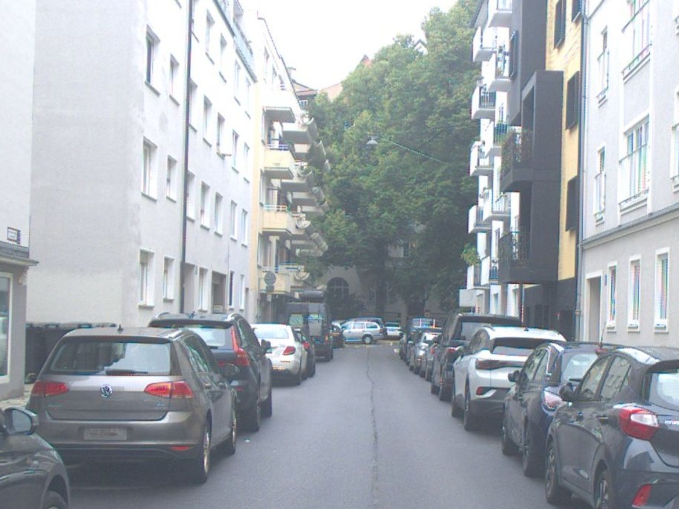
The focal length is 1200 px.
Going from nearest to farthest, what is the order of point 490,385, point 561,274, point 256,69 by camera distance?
point 490,385
point 561,274
point 256,69

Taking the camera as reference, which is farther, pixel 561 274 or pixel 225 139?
pixel 225 139

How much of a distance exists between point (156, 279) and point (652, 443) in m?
26.6

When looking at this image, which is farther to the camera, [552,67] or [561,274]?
[552,67]

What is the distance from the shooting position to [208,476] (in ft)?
38.5

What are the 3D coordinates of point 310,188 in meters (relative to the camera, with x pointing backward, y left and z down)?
(-72.27, 1.70, -3.71)

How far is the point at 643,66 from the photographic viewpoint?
26.1 metres

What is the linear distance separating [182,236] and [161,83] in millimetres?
5506

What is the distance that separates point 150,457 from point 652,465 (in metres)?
4.91

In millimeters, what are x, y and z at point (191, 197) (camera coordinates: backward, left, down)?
(-40512, 4915, -1809)

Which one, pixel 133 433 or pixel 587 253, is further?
pixel 587 253

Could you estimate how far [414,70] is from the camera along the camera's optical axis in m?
66.4

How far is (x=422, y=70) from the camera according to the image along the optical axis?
218 feet

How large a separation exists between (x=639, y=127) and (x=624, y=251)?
2.81m

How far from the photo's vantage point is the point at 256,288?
56578 millimetres

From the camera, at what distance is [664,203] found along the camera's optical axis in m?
23.9

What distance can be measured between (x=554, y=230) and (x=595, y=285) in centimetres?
501

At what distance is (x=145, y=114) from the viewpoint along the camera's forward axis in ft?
105

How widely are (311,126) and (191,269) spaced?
28811mm

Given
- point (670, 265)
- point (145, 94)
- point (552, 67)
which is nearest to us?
point (670, 265)

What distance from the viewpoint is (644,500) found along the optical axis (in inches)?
332

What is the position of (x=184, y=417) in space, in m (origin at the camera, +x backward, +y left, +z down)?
(-11.38, 1.46, 1.47)

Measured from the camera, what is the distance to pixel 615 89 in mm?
29038
